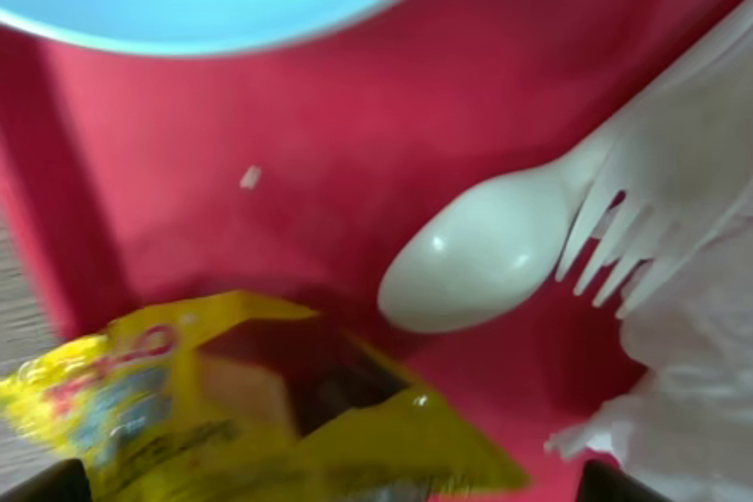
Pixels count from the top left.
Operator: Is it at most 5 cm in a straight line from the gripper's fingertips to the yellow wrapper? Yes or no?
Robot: Yes
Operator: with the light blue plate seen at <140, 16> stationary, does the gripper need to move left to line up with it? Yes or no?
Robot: Yes
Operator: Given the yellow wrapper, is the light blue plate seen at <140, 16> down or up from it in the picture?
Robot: Up
